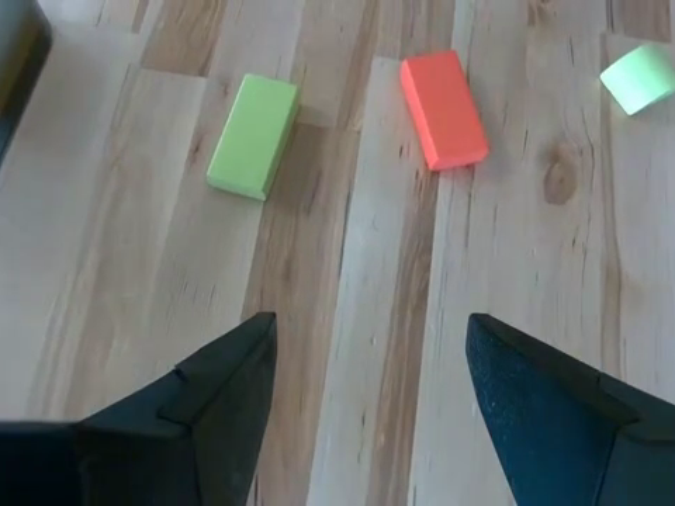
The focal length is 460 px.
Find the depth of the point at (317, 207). I'd say 23.1 cm.
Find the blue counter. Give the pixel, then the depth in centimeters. No blue counter in view, so I can't say.
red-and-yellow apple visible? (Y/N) N
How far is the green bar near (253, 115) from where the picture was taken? I'd say 22.8 cm.
